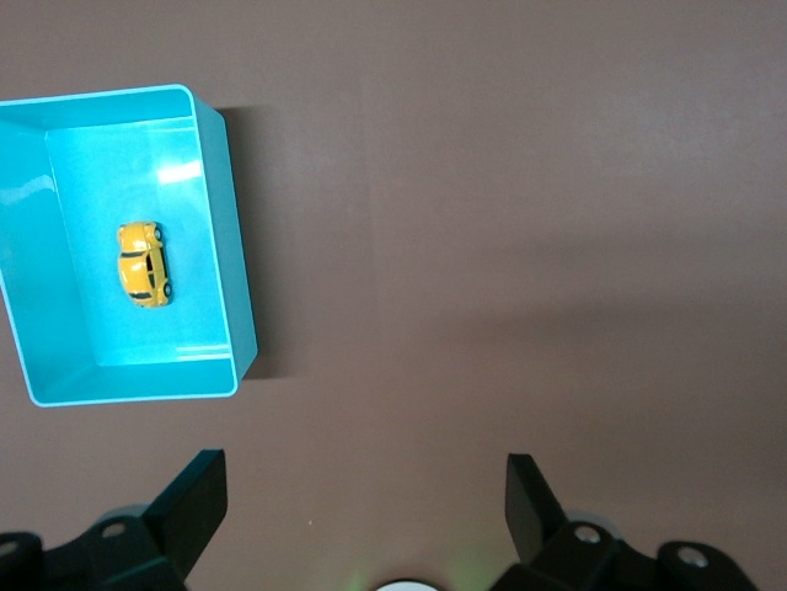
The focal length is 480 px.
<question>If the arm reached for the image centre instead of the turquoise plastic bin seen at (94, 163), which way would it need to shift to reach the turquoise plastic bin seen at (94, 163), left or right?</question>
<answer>left</answer>
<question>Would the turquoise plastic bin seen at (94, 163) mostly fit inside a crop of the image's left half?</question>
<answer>yes</answer>
